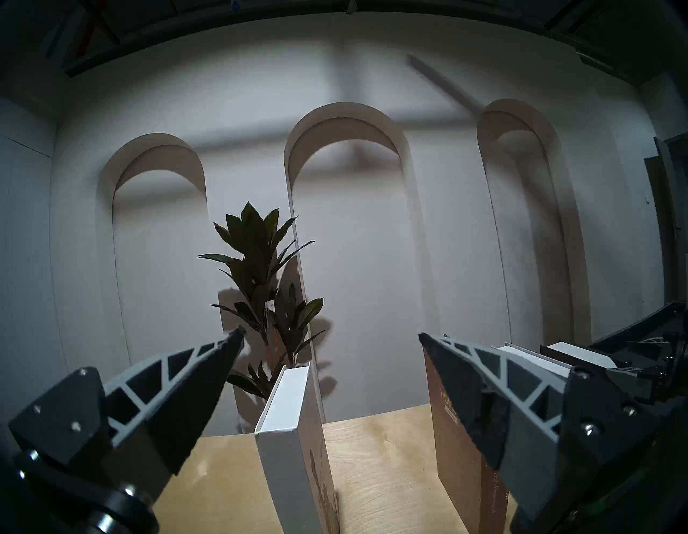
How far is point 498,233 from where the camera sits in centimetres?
182.3

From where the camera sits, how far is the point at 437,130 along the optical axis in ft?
5.312

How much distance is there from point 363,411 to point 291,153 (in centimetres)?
182.9

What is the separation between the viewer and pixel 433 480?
16.04 inches

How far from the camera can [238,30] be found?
155.4 cm

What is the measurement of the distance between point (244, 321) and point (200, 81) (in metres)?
1.577

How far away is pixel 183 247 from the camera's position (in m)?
1.653

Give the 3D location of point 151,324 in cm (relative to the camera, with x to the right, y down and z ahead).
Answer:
(-124.6, 39.7, 162.1)

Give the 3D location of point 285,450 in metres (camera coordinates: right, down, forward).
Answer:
(-0.046, 0.165, 0.216)

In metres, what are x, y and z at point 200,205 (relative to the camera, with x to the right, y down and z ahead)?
(-0.910, -0.398, 1.671)

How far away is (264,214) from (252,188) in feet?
0.574

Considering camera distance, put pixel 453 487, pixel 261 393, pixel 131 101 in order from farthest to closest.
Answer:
pixel 131 101, pixel 261 393, pixel 453 487

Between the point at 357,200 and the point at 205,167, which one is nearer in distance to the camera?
the point at 205,167

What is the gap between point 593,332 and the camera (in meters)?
1.629

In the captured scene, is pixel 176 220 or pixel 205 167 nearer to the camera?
pixel 205 167

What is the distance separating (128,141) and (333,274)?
1.623 m

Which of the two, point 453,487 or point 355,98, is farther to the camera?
point 355,98

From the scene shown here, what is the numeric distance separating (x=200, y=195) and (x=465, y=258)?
69.53 inches

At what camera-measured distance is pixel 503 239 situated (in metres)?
1.824

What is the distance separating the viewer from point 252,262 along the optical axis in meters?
1.232

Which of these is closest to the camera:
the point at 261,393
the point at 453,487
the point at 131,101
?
the point at 453,487

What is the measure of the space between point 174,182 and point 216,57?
906mm

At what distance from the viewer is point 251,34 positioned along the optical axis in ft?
5.117
